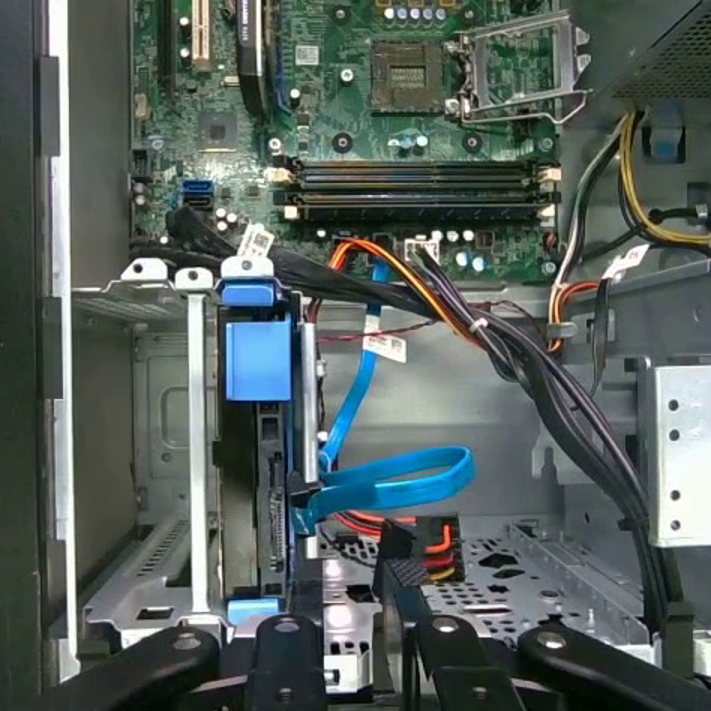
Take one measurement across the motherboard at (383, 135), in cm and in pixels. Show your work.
Real size ≈ 24.4 cm
Edges: (133, 133), (557, 137)
Apparent size = √((557 - 133)² + (137 - 133)²) = 424 px
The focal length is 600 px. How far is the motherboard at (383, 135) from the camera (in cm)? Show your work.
Depth = focal length × real size / apparent size = 600 × 24.4 / 424 = 34.5 cm
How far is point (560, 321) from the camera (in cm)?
31.8
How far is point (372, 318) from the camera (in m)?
0.296
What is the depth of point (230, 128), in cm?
33.8
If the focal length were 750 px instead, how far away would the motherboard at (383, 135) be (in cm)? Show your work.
Depth = focal length × real size / apparent size = 750 × 24.4 / 424 = 43.2 cm
